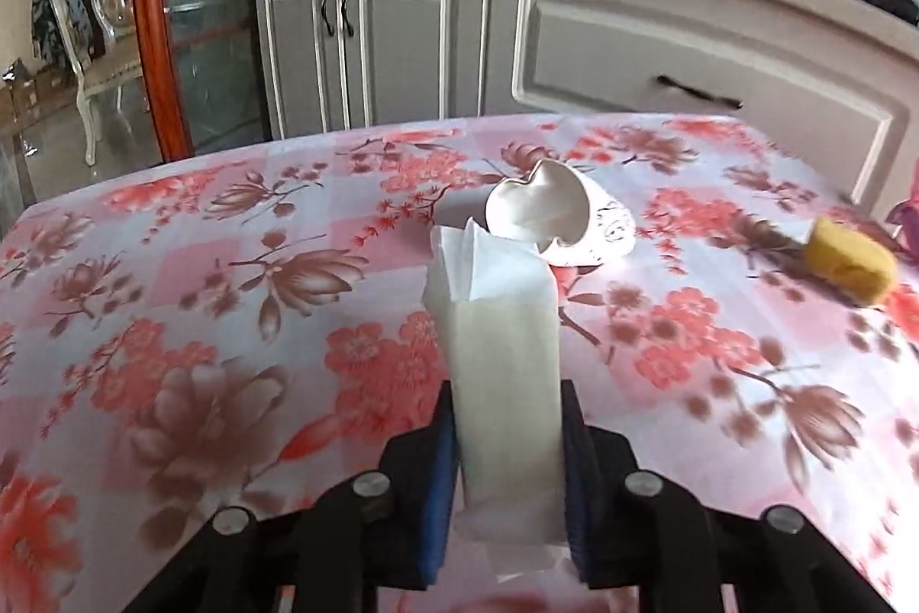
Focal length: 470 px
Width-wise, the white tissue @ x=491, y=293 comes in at 1 in.
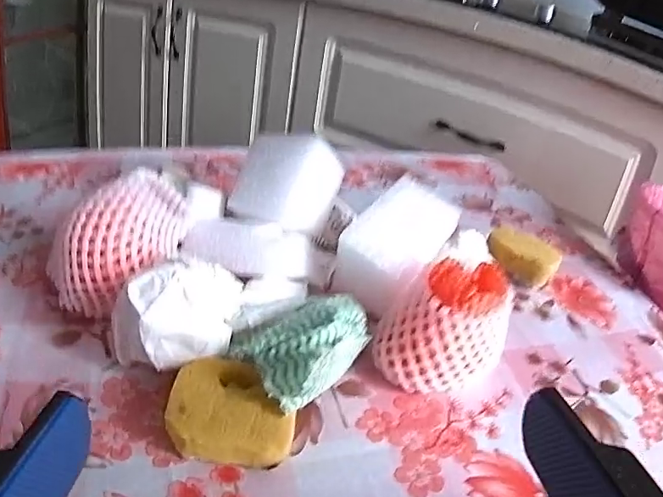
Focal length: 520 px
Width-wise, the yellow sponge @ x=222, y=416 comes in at 3 in.
